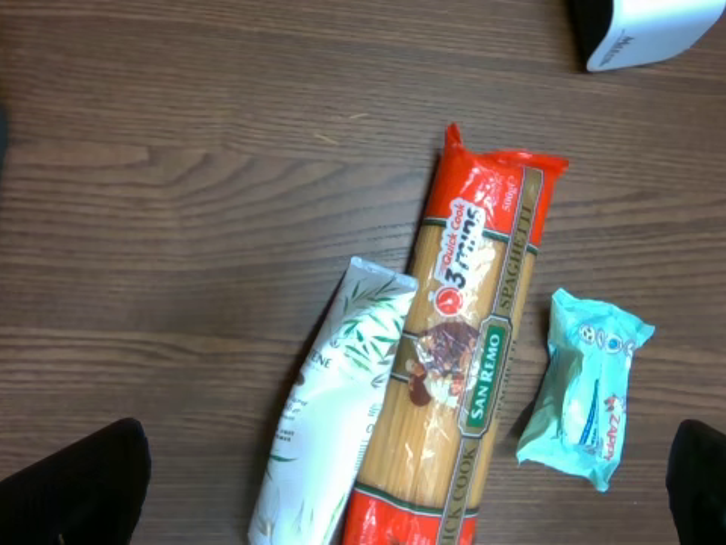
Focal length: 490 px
In the left-right direction, the teal packet at (572, 439) is displaced from the claw by 0.109 m right.
For the fingertips to be even with the teal packet at (572, 439), the arm must advance 0.163 m.
